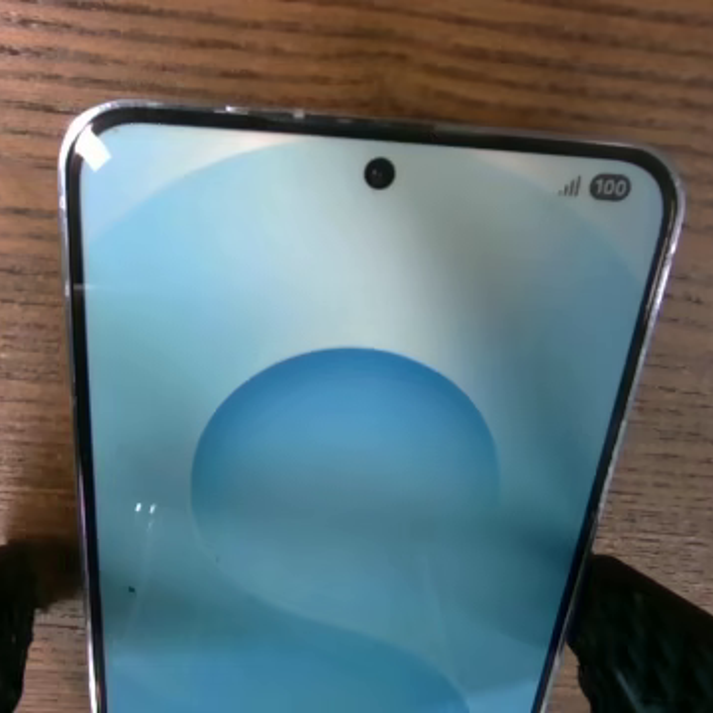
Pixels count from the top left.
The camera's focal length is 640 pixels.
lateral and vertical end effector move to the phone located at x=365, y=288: right: 0.7 centimetres; up: 4.6 centimetres
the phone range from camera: 7.7 centimetres
